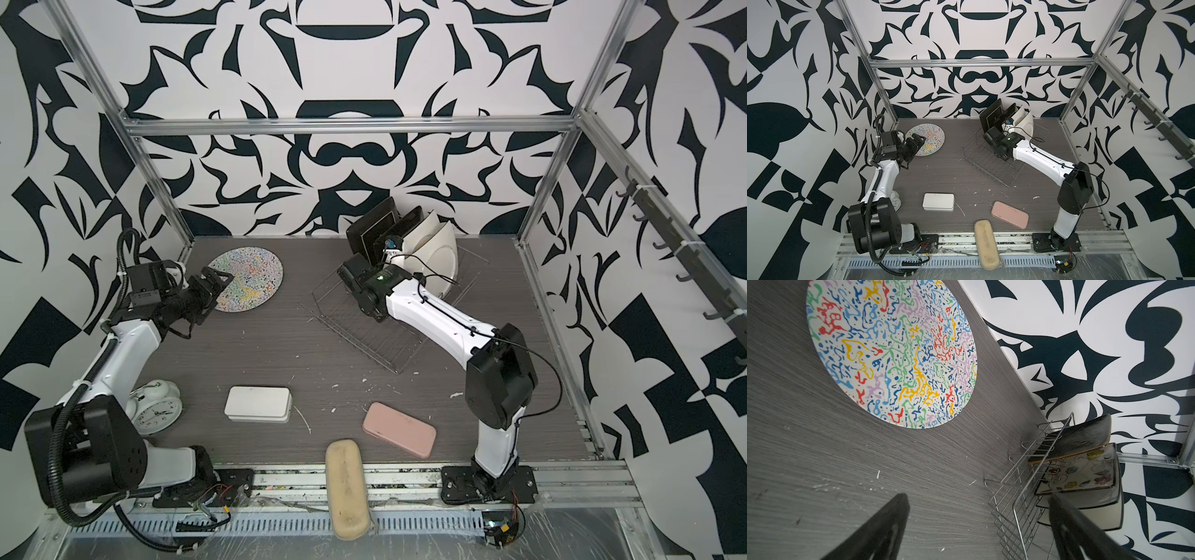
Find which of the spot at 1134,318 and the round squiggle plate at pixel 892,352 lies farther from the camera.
the spot at 1134,318
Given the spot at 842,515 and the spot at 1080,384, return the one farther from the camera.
the spot at 1080,384
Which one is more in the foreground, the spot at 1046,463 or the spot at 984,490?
the spot at 984,490
